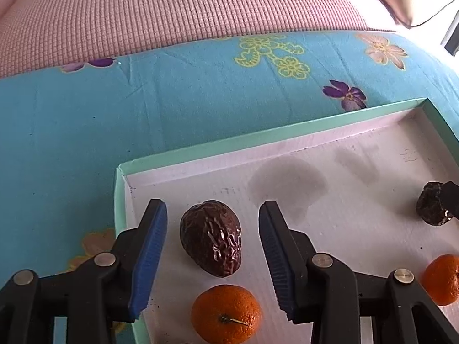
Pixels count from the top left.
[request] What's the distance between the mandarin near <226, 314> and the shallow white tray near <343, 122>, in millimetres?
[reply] 162 mm
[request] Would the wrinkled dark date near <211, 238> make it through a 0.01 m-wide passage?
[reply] no
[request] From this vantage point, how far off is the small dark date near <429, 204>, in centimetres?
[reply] 15.9 cm
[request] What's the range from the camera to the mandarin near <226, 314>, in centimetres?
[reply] 11.8 cm
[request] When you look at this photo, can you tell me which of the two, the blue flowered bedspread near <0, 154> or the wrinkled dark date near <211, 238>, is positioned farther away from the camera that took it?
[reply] the blue flowered bedspread
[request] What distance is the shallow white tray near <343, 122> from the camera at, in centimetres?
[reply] 20.3 cm
